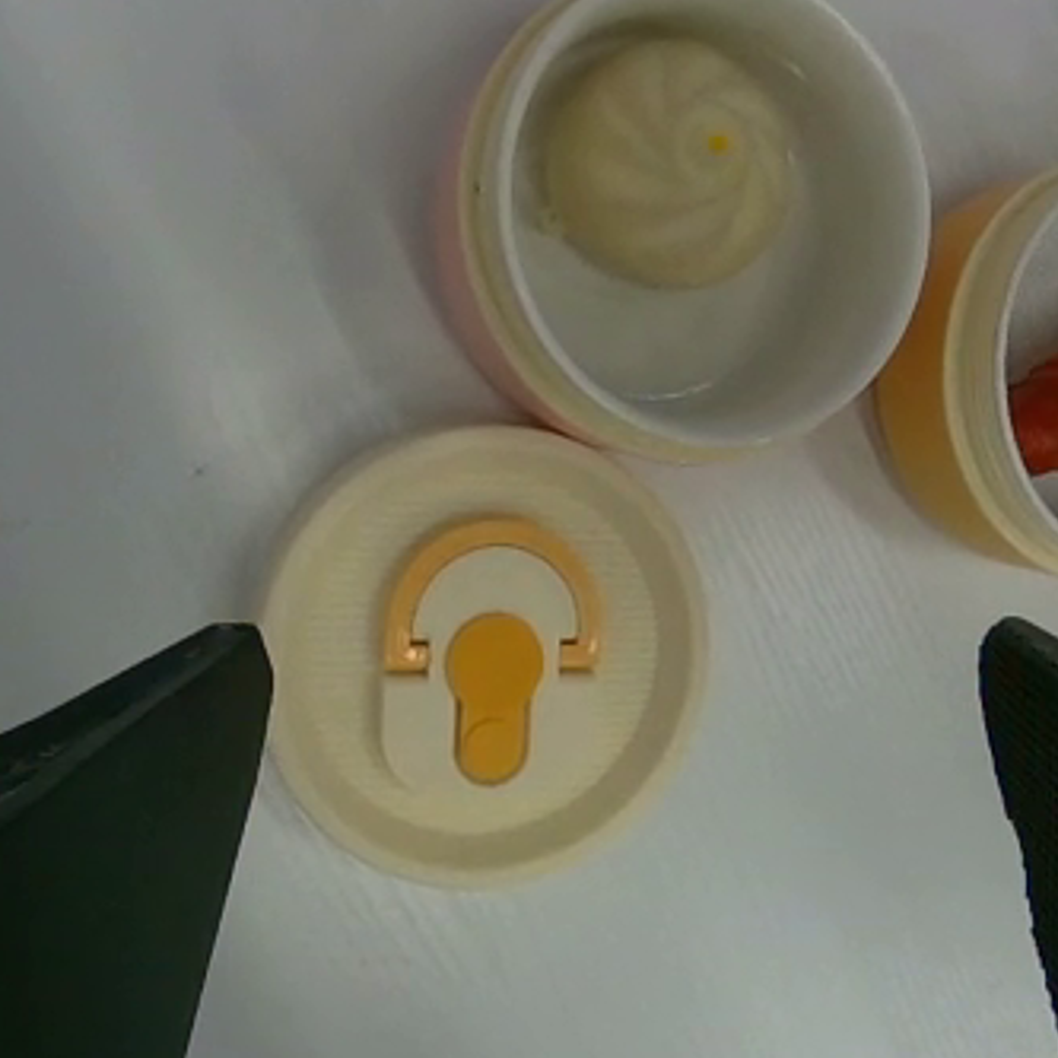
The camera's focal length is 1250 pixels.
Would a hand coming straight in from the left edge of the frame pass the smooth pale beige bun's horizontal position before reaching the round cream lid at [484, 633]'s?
no
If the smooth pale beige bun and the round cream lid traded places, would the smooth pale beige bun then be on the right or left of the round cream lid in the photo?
left
